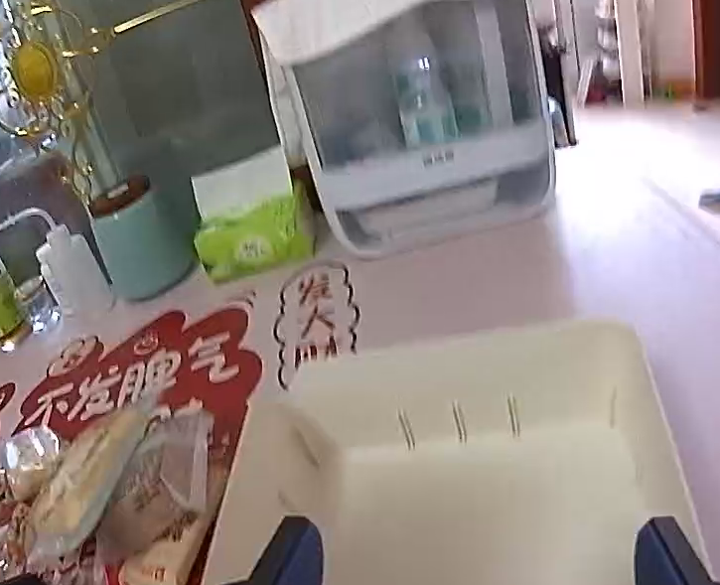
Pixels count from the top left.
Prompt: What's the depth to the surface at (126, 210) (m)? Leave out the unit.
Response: 0.687

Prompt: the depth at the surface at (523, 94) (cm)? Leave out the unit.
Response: 57.4

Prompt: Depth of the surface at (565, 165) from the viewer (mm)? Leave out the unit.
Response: 731

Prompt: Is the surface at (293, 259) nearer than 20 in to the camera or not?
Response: nope

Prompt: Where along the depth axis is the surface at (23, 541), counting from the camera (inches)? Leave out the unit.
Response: 16.5

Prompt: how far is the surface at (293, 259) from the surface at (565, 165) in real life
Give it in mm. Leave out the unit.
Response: 357

